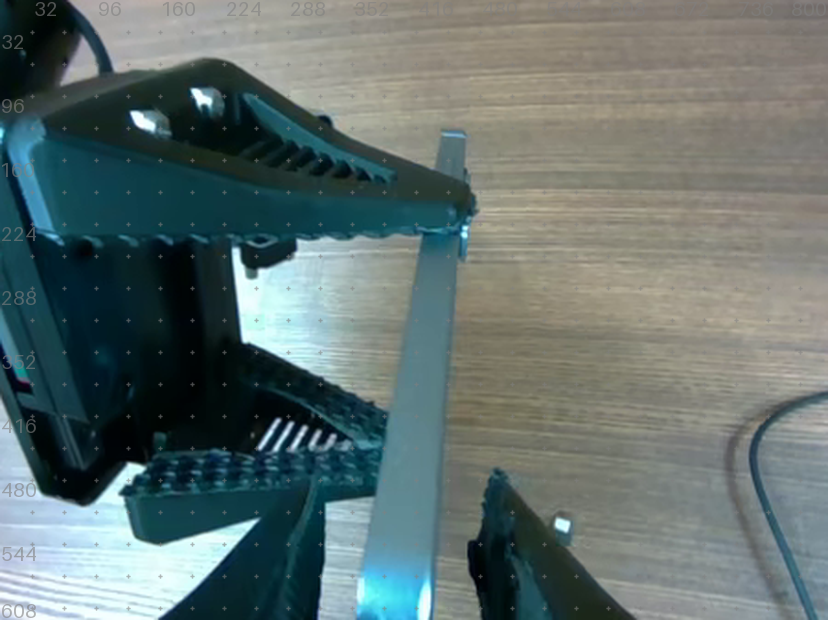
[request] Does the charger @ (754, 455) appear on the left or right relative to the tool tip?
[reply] Right.
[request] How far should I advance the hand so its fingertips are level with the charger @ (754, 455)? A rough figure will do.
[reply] ~19 centimetres.
